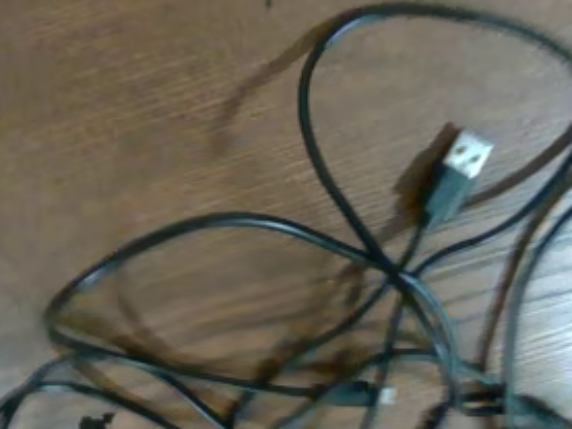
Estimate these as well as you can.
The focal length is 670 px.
What is the distance between the point at (467,236) and the point at (7,116), measured point to point? I need it in millimeters. Digits only.
Answer: 163
I'd like the distance from the camera to the point at (240,419). I need it in millimeters. Digits only.
Answer: 251
Between the point at (176,50) and the point at (531,310), which is nearer the lens?
Answer: point at (176,50)
Determine the distance from the point at (438,196) to the point at (240,419). I need it in millimeters. Digits only.
Answer: 110
Give me the depth of the point at (467,236). I need it in millimeters. Digits only.
Answer: 242
Compute the depth of the point at (7,116) in camera coordinates. I need it in millimeters. Digits only.
Answer: 215
Depth to the point at (366,287), please. I need it in millimeters. Digits only.
Answer: 243
